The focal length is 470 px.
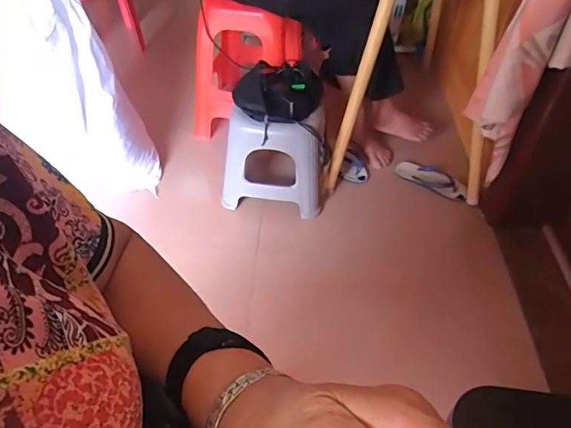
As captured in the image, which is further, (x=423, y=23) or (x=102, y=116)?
(x=423, y=23)

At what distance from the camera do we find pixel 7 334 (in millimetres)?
186

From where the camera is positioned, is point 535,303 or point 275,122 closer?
point 275,122

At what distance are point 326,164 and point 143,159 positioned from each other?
0.626 m

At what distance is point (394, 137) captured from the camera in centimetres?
171.4

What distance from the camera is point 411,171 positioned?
1.640 meters

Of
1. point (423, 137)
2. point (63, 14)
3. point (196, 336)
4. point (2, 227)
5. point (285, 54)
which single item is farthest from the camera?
point (423, 137)

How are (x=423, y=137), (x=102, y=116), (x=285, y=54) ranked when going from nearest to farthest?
(x=102, y=116)
(x=285, y=54)
(x=423, y=137)

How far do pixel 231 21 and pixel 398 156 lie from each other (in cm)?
75.2

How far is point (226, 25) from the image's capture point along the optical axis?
145.3 cm

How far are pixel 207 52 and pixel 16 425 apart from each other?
4.804 ft

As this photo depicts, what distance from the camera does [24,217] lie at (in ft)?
0.762

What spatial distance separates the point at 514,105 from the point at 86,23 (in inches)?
44.20

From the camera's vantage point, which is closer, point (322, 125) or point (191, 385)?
point (191, 385)

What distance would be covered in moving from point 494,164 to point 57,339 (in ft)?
4.377

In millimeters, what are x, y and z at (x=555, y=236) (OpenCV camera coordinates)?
(772, 65, 1399)

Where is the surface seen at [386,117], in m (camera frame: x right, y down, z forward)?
(0.350, -0.338, 1.667)

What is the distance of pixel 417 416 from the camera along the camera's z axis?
0.615 feet

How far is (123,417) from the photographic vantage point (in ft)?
0.687

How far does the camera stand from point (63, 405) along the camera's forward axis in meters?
0.189

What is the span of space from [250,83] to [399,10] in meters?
1.188

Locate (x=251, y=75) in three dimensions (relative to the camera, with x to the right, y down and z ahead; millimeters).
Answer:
(-97, -387, 1310)

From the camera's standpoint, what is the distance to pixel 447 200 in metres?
1.578
